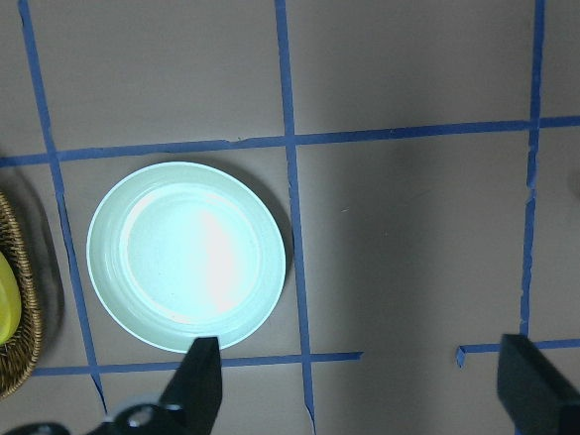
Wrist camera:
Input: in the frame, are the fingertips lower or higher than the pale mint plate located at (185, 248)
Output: lower
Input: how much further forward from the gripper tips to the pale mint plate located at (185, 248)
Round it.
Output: 12 in
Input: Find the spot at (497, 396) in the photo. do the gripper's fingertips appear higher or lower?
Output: higher
